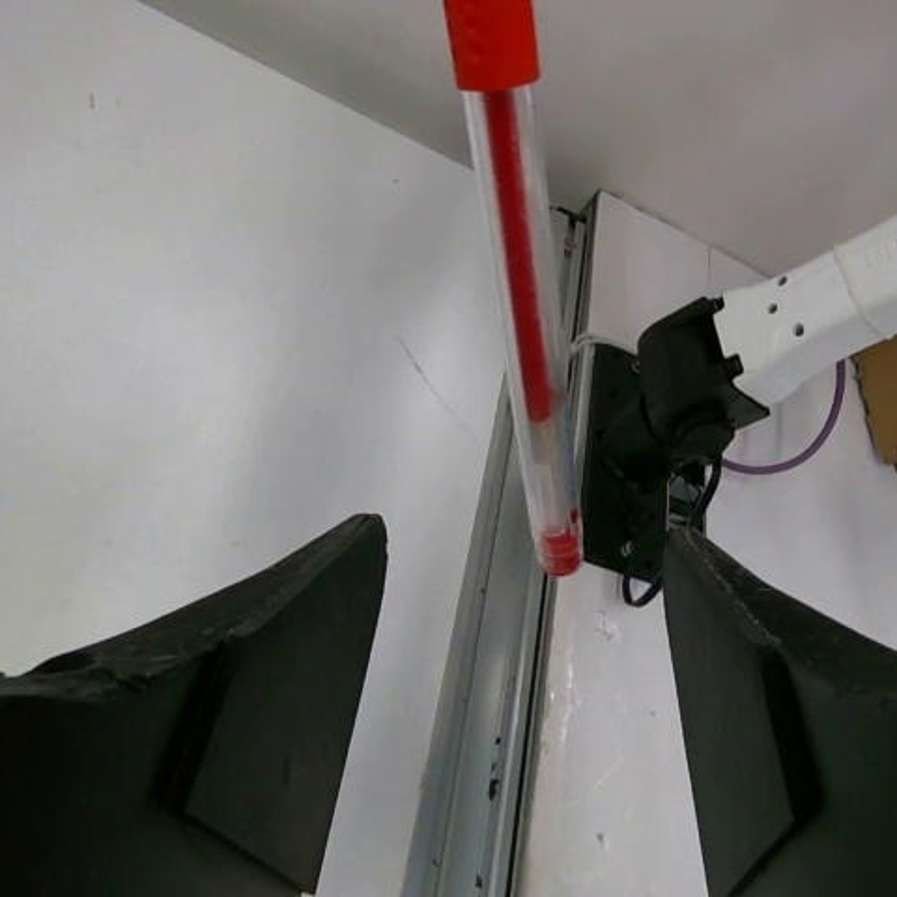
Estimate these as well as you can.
How far is the red cap at (494,32) from the end effector fingertips? Report lengths in mm. A rough figure will do.
95
